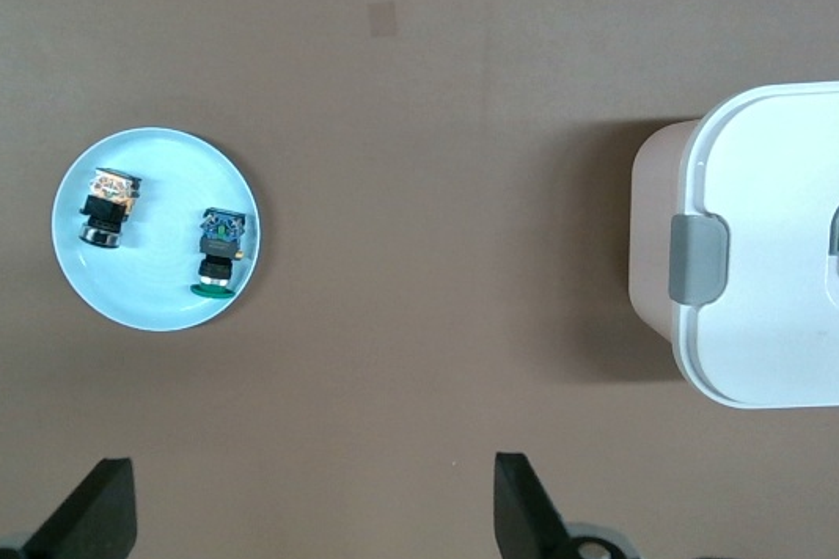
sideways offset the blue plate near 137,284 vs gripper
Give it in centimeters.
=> 19.5 left
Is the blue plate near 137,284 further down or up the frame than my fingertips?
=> up
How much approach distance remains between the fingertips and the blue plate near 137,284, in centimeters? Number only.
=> 40.3
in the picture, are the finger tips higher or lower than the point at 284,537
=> higher
